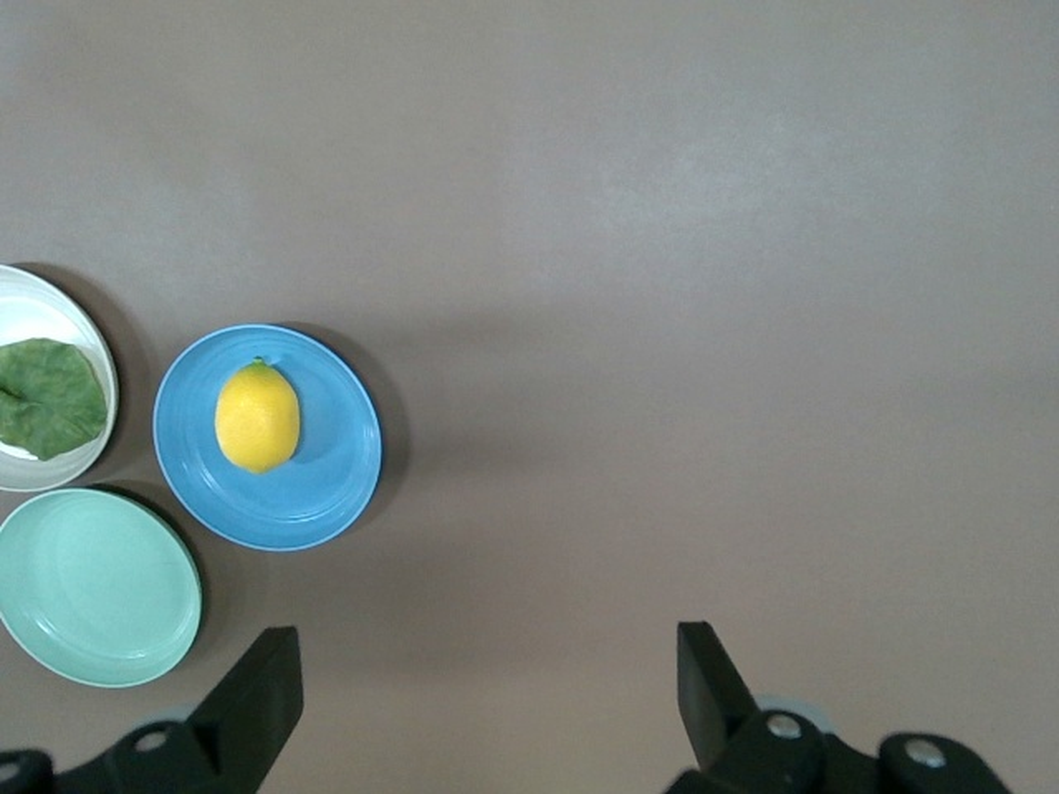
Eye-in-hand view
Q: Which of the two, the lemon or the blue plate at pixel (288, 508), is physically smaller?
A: the lemon
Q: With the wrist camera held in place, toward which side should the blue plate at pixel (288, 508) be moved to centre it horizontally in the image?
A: right
